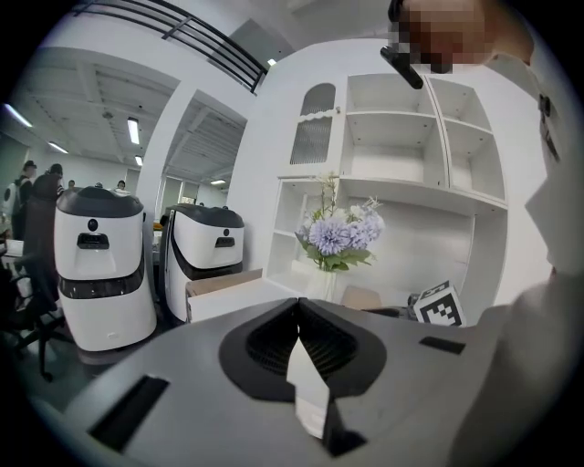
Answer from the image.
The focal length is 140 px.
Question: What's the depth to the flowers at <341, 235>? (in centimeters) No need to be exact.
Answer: ~20 cm

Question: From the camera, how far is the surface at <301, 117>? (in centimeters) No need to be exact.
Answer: ~59 cm

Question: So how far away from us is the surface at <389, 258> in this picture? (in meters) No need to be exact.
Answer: ~0.62 m

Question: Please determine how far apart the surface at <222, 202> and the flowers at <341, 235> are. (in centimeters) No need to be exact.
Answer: ~612 cm

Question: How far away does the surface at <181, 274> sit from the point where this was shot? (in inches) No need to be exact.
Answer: ~29 in

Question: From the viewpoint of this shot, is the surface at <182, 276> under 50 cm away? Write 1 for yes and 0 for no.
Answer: 0

